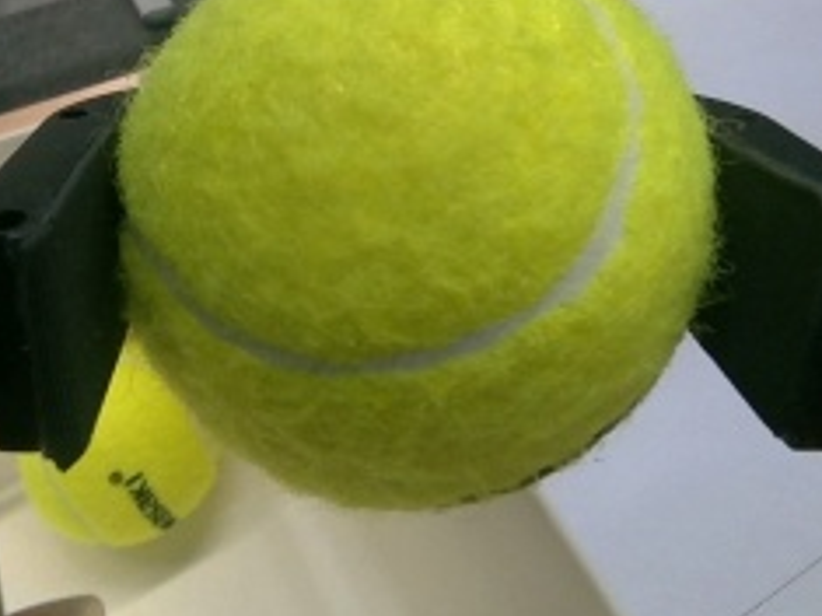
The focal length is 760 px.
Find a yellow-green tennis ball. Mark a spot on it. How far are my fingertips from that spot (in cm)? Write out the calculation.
Where the fingertips would meet: pixel (382, 176), depth ≈ 10.8 cm
Yellow-green tennis ball: pixel (414, 148), depth ≈ 7.4 cm
Ahead = object depth - fingertip depth = 7.4 - 10.8 = -3.4 cm
Right of the fingertips ≈ 0.2 cm
Down from the fingertips ≈ -0.1 cm
Distance = √(ahead² + right² + down²) = √((-3.4)² + 0.2² + (-0.1)²) = 3.4 cm
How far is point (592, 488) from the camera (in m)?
0.283
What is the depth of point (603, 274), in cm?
7.6
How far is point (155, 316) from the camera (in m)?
0.089
